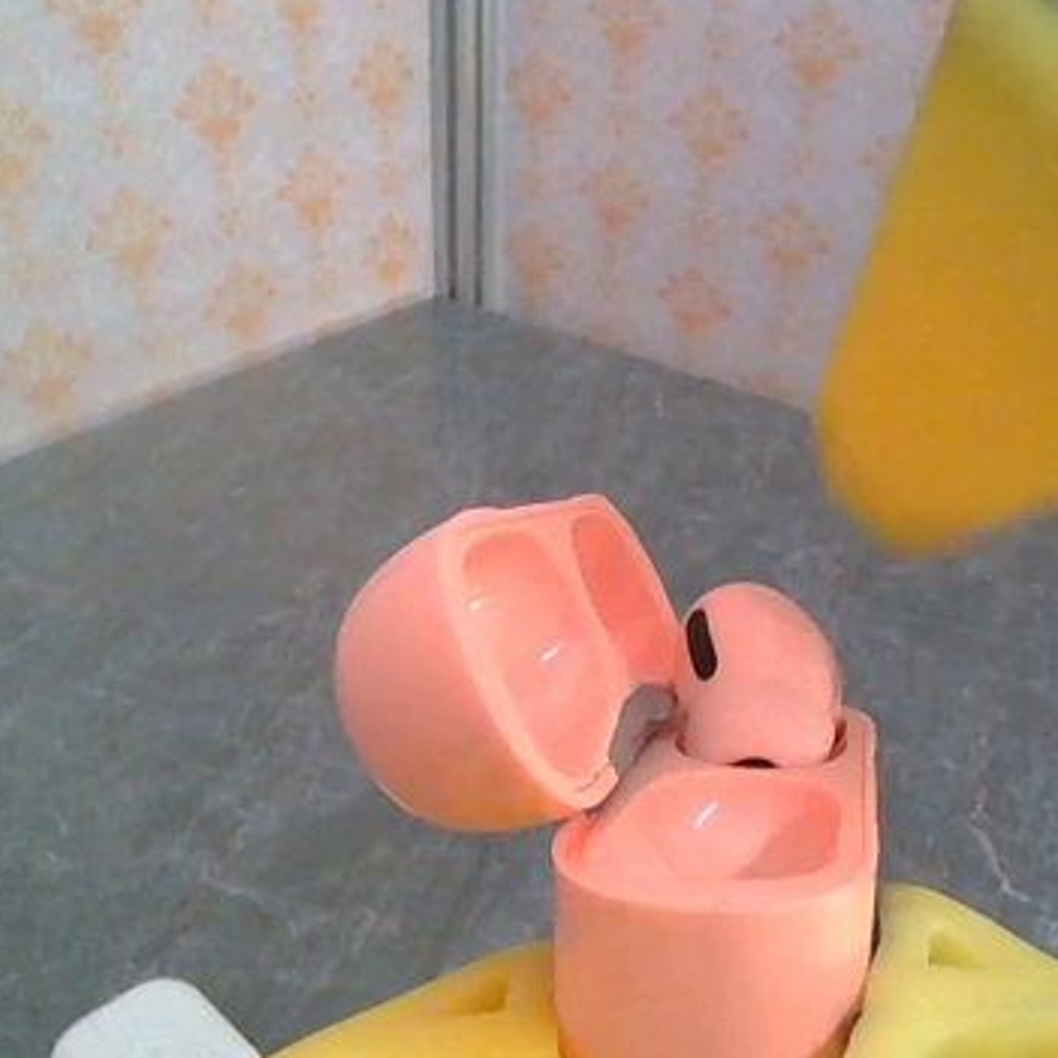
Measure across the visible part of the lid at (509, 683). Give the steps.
Physical size ≈ 2.2 cm
Edges: (487, 511), (528, 825)
Apparent size = sqrt((528 - 487)^2 + (825 - 511)^2) = 317 px
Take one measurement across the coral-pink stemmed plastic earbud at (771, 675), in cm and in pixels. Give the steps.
Physical size ≈ 1.5 cm
Edges: (679, 675), (839, 675)
Apparent size = 839 - 679 = 160 px
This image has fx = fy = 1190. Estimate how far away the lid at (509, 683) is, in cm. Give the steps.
Distance from the camera = focal length * physical size / apparent size = 1190 * 2.2 / 317 = 8.3 cm
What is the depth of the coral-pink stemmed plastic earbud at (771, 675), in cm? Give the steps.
Distance from the camera = focal length * physical size / apparent size = 1190 * 1.5 / 160 = 11.2 cm
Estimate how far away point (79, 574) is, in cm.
56.0
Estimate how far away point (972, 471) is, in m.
0.090
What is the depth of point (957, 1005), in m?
0.072
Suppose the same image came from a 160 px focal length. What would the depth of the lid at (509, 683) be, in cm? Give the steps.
Distance from the camera = focal length * physical size / apparent size = 160 * 2.2 / 317 = 1.1 cm
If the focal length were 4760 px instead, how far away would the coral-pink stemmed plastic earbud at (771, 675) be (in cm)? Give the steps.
Distance from the camera = focal length * physical size / apparent size = 4760 * 1.5 / 160 = 44.6 cm
